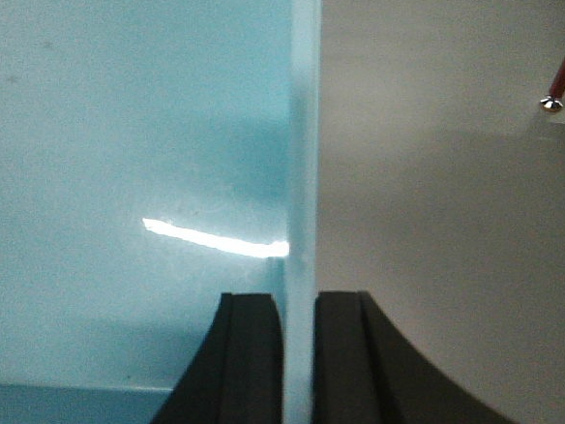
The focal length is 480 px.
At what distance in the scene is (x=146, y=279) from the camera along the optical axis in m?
0.203

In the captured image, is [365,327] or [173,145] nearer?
[365,327]

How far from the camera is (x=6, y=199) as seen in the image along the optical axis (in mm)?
212

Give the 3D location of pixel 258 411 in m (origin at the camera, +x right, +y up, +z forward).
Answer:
(-0.004, -0.031, 0.077)

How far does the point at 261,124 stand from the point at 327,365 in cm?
17.4

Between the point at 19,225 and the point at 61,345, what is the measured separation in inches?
2.16

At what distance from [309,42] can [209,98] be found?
0.438ft

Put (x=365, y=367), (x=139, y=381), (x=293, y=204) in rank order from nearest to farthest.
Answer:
(x=365, y=367) < (x=293, y=204) < (x=139, y=381)

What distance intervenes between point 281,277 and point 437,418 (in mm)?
135

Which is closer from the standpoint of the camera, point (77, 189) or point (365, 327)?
point (365, 327)

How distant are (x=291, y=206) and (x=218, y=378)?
4.5cm

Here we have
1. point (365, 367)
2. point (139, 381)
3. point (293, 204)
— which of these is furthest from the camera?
point (139, 381)

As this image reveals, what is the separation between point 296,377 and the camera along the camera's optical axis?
0.094m

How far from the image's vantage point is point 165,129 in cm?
22.4

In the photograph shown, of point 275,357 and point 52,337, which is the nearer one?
point 275,357

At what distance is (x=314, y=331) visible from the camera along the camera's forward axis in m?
0.097

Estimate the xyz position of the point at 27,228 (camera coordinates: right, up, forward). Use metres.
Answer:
(-0.109, -0.007, 0.209)

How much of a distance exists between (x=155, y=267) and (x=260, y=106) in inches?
3.93

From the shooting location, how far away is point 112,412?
195mm

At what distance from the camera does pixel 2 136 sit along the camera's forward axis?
21.7 cm

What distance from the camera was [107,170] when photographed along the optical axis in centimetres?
21.3

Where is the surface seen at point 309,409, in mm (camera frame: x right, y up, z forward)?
(5, -37, 92)

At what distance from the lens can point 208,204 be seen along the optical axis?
211mm
